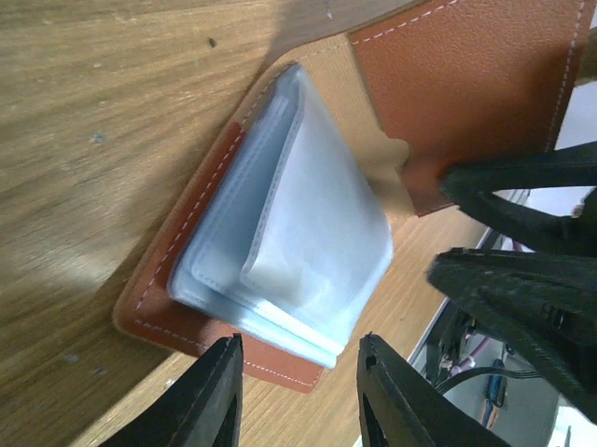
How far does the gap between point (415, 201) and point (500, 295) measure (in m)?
0.06

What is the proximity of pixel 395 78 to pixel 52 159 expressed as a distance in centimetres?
9.4

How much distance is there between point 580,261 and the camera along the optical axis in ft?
0.33

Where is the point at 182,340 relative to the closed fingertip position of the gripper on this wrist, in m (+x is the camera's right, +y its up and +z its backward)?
(-0.031, 0.004, -0.001)

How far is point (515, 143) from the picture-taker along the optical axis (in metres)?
0.13

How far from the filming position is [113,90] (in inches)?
2.87

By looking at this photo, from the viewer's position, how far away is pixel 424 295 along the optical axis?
26.9cm

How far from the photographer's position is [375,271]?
15.5cm

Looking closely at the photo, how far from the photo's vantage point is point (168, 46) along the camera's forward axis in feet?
0.26

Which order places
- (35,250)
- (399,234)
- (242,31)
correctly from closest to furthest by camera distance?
(35,250) → (242,31) → (399,234)

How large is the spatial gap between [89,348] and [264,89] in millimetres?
79

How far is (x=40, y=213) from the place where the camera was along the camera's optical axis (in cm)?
6.8

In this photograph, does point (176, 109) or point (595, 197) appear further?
point (595, 197)

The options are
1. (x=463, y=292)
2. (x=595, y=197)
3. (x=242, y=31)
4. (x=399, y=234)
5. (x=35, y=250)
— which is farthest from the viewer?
(x=399, y=234)

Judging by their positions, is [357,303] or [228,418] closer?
[228,418]

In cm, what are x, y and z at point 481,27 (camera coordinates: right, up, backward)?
(5.0, 5.4, -9.7)

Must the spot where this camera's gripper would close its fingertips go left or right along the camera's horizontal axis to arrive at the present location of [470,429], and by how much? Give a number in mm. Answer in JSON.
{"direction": "right", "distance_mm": 24}

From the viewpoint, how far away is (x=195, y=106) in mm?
88

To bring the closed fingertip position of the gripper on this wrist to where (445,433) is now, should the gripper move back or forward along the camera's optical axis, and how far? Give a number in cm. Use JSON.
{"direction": "back", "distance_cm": 4.3}

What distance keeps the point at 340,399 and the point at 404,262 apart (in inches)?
3.41

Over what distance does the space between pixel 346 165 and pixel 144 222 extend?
7.1cm

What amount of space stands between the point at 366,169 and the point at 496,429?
0.88m

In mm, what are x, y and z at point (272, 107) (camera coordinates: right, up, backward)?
(-7, 32, -98)

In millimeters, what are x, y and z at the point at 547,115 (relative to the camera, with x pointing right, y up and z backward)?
(83, 37, -120)

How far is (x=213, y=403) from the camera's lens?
0.228 feet

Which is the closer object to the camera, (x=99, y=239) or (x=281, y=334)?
(x=99, y=239)

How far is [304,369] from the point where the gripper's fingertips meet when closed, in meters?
0.05
